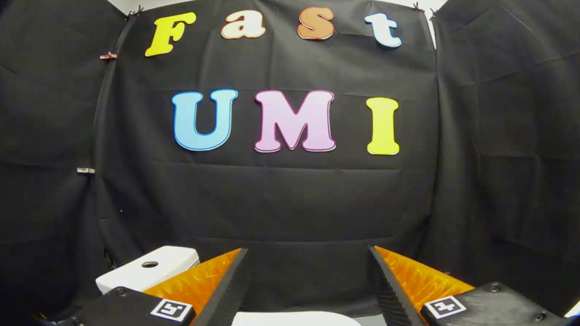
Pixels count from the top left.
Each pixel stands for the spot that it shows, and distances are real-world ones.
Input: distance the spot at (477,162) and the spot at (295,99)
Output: Roughly 932 millimeters.
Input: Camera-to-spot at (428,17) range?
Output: Roughly 1330 millimeters.
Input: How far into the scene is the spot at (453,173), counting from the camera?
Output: Roughly 971 millimeters.
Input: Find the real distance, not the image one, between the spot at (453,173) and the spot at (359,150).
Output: Roughly 496 millimeters.
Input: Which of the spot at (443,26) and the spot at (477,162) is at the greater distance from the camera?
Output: The spot at (443,26).
